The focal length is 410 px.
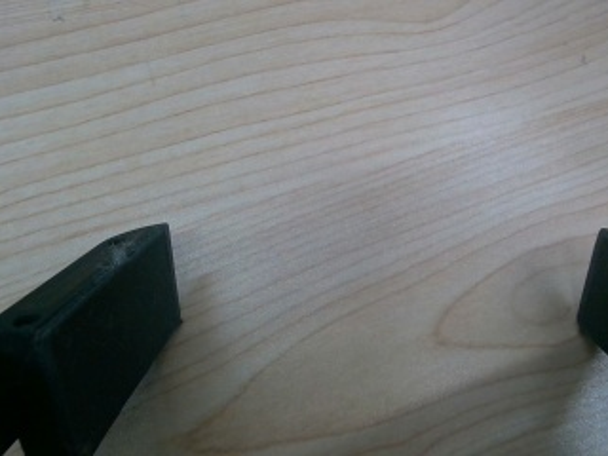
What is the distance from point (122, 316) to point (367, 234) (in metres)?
0.06

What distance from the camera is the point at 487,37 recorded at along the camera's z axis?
0.420ft

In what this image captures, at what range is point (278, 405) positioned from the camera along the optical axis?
0.287 ft

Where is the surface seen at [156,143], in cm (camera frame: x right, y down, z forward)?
(-4.1, -2.4, 11.8)

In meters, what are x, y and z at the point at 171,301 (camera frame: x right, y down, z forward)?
(-0.027, 0.015, 0.087)

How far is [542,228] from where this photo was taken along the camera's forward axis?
0.10 metres

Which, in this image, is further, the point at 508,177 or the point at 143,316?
the point at 508,177

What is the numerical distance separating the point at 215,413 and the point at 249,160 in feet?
0.21

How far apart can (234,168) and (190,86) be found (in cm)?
3.3

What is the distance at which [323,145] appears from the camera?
0.11 metres

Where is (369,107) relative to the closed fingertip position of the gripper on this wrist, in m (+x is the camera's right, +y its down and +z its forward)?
(-0.001, -0.042, 0.008)

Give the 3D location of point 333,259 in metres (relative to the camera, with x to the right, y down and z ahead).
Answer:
(0.007, 0.008, 0.100)

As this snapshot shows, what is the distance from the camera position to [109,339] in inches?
2.66

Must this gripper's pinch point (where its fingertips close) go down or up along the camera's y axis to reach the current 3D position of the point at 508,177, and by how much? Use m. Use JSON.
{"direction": "up", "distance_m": 0.020}

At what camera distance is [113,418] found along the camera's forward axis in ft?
0.22

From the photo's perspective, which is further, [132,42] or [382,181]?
[132,42]

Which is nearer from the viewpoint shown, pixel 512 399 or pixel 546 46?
pixel 512 399

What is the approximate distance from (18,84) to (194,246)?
0.262 feet

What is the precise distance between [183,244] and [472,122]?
0.09 metres

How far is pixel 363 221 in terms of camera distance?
0.10 m

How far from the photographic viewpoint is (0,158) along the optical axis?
11.9 cm

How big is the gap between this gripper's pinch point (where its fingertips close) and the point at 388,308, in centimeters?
2.1

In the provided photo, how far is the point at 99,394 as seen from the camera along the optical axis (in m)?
0.07

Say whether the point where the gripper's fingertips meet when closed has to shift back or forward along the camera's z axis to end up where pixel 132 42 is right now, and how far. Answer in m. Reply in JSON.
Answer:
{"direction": "forward", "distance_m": 0.024}

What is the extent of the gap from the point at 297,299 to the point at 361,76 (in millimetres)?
71

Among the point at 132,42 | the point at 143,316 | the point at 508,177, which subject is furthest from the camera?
the point at 132,42

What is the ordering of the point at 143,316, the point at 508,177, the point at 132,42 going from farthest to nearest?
the point at 132,42, the point at 508,177, the point at 143,316
